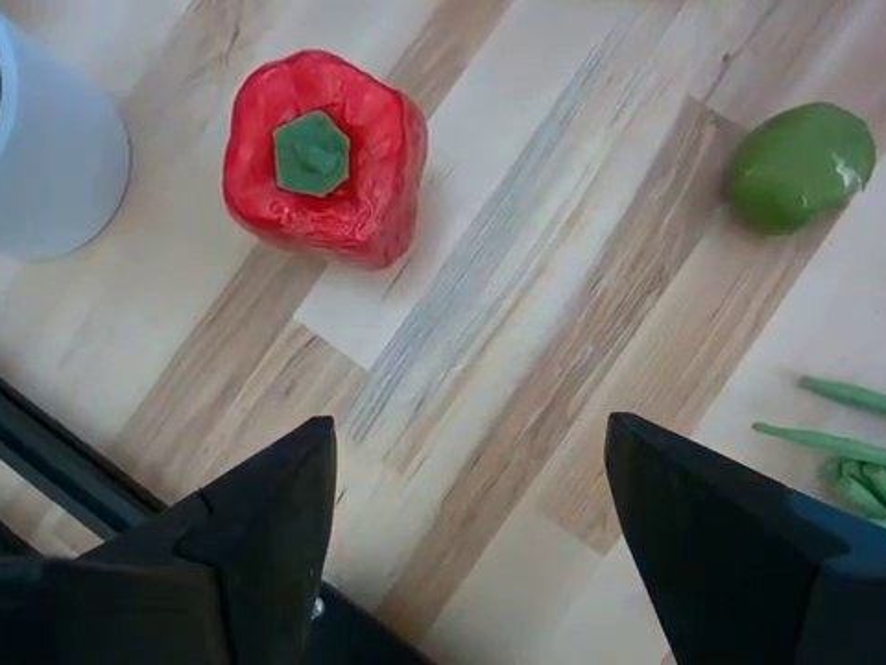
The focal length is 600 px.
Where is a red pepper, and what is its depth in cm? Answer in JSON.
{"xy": [325, 154], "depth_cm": 19.8}
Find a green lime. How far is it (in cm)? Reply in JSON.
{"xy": [805, 157], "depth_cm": 22.4}
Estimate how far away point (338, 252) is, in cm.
21.3
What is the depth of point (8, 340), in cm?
28.2
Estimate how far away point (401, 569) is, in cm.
26.3
